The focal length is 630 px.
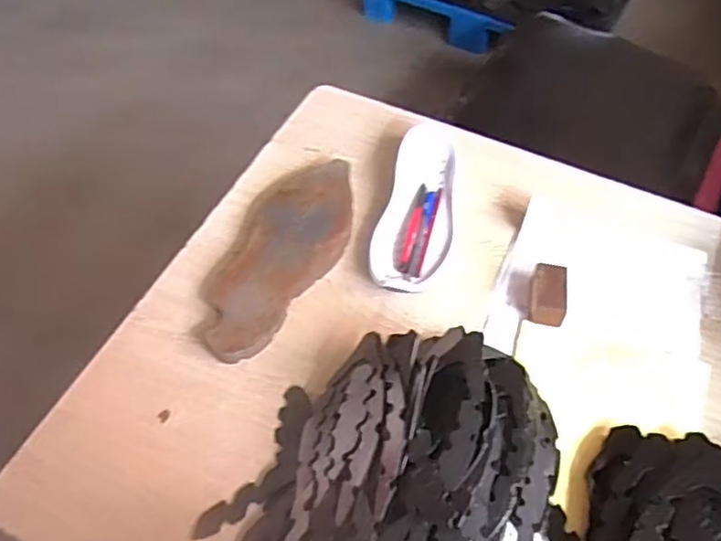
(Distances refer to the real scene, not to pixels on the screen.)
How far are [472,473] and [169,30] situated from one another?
207.7cm

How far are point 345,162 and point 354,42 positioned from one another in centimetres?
158.9

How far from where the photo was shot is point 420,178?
2.632ft

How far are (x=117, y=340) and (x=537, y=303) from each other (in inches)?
18.12

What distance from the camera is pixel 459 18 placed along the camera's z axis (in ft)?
7.00

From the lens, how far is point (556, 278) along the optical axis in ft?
2.31

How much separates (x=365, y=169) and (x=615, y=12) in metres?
1.75

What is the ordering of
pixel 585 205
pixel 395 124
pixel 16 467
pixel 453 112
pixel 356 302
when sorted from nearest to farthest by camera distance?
1. pixel 16 467
2. pixel 356 302
3. pixel 585 205
4. pixel 395 124
5. pixel 453 112

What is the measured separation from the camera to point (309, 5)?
227.3 cm

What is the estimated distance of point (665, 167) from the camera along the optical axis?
5.095ft

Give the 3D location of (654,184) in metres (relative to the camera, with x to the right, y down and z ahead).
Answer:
(0.755, -0.222, 1.567)

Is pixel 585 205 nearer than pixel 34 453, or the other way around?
pixel 34 453

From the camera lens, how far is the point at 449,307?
0.71 metres

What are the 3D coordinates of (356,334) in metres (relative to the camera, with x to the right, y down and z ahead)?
(-0.004, 0.071, 0.697)

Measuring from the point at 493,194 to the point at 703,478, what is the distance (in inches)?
16.34

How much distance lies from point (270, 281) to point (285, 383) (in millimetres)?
117

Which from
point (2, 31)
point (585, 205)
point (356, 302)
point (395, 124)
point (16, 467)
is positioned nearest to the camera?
point (16, 467)

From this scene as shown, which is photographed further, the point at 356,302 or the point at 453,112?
the point at 453,112

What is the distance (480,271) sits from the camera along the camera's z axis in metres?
0.75

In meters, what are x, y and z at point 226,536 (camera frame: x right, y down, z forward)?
(-0.121, 0.242, 0.583)

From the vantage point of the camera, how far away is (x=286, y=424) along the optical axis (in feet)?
2.10

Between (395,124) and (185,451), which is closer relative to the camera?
(185,451)

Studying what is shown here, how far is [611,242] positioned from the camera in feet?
2.55
